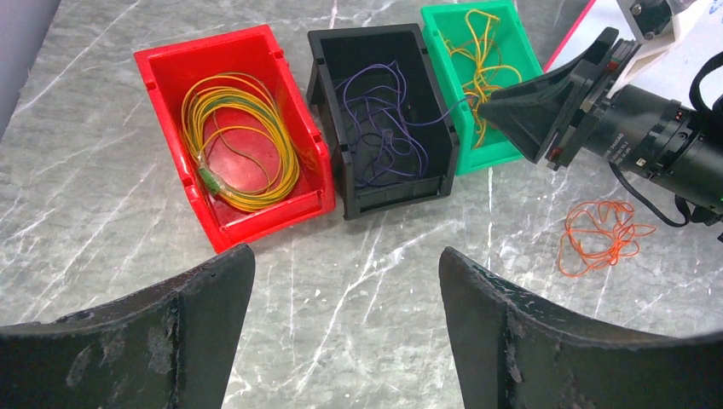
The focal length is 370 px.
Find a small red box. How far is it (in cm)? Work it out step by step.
Position in the image: (245, 50)
Opposite edges: (205, 37), (279, 229)
Apparent size = √((279 − 205)² + (229 − 37)²) = 206 px
Physical size ≈ 18.4 cm
Distance = focal length × physical size / apparent size = 370 × 18.4 / 206 = 33.0 cm
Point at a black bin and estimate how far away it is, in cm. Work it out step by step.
Position in the image: (347, 48)
Opposite edges: (354, 28), (409, 204)
Apparent size = √((409 − 354)² + (204 − 28)²) = 184 px
Physical size ≈ 18.4 cm
Distance = focal length × physical size / apparent size = 370 × 18.4 / 184 = 37.0 cm
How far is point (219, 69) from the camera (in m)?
0.358
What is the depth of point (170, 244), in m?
0.349
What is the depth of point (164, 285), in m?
0.098
